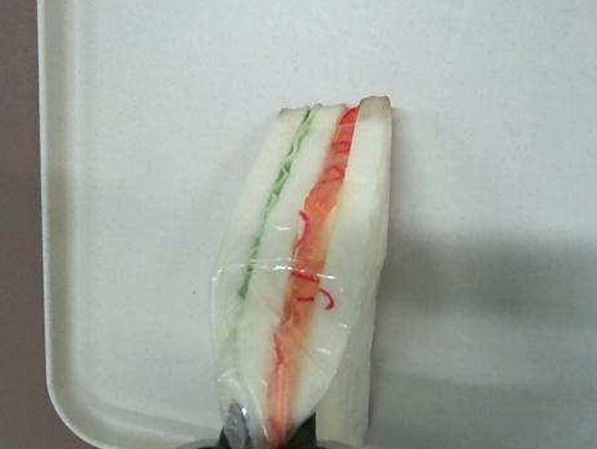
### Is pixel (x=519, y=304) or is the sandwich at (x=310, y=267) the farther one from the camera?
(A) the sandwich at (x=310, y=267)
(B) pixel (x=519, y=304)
(B) pixel (x=519, y=304)

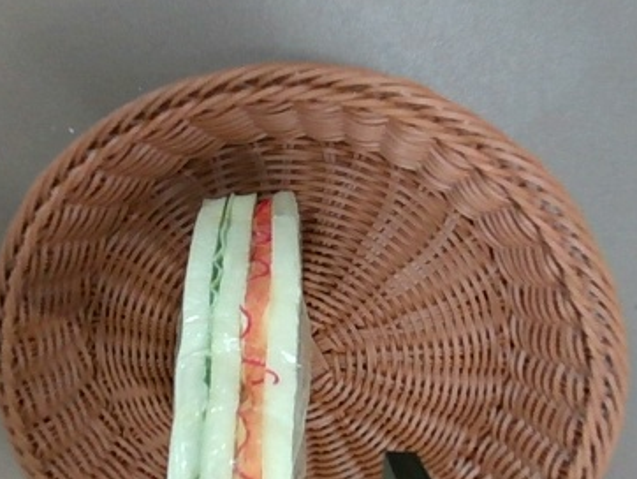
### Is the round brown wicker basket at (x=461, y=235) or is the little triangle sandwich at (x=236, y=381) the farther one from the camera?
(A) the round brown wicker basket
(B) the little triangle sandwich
(A) the round brown wicker basket

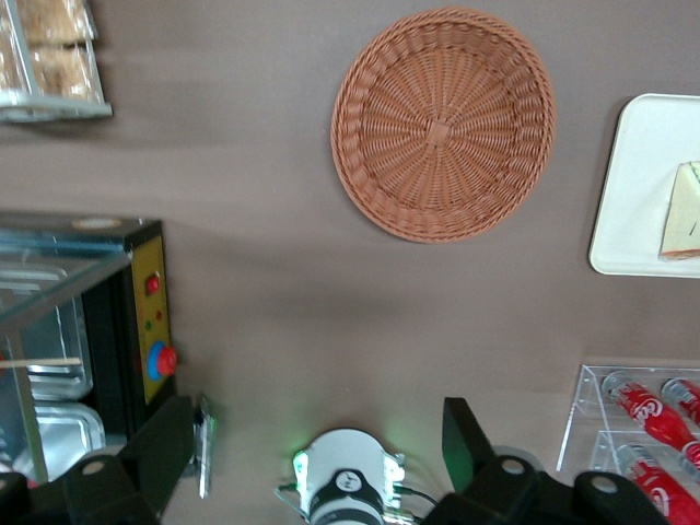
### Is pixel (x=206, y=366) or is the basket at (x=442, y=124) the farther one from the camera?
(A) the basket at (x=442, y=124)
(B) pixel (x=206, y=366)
(B) pixel (x=206, y=366)

